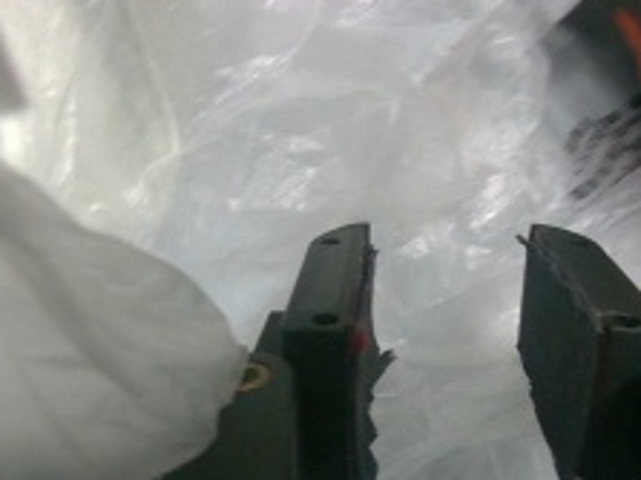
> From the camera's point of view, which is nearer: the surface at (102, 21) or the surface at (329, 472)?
The surface at (329, 472), it seems.
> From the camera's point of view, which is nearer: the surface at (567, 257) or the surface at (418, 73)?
The surface at (567, 257), it seems.
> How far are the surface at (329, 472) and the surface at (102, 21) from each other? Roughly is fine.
About 142 mm.
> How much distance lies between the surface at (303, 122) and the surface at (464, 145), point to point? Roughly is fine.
The distance is about 41 mm.
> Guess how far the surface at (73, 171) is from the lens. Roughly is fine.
The camera is 160 mm from the surface at (73, 171).
